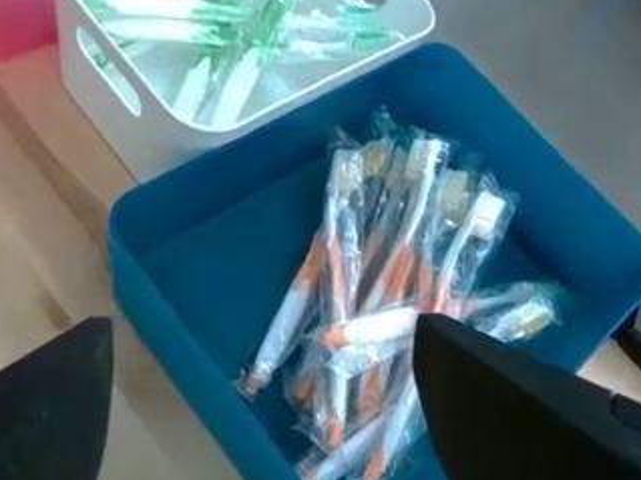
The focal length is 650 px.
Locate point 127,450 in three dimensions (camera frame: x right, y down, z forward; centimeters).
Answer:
(-8.8, 9.6, 29.0)

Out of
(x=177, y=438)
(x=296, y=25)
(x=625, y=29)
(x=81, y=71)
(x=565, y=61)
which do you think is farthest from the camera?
(x=625, y=29)

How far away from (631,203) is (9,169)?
6.150 ft

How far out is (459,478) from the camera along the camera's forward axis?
9.7 cm

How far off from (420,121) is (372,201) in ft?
0.274

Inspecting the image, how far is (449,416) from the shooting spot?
0.325 feet

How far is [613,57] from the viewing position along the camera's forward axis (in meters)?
2.264

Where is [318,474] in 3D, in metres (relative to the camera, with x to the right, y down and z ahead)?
(-0.002, 0.103, 0.292)

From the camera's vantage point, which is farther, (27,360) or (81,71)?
(81,71)

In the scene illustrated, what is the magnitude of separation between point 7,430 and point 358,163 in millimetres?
344

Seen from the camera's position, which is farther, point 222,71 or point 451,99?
point 451,99

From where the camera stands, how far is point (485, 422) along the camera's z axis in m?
0.089

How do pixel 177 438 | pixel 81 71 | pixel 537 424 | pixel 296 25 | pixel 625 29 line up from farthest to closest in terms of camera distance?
1. pixel 625 29
2. pixel 296 25
3. pixel 81 71
4. pixel 177 438
5. pixel 537 424

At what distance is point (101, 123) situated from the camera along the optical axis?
0.357 metres

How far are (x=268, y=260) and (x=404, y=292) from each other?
0.075m

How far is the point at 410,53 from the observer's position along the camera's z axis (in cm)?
40.1

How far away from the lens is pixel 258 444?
25.9 cm

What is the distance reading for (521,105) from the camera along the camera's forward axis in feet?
6.462

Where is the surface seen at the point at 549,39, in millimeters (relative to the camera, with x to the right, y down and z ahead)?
(708, -632, 2193)

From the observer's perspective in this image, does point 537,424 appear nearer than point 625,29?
Yes

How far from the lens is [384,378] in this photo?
31.4cm

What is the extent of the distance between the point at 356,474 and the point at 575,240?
0.675ft

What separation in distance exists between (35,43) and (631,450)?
0.389 metres
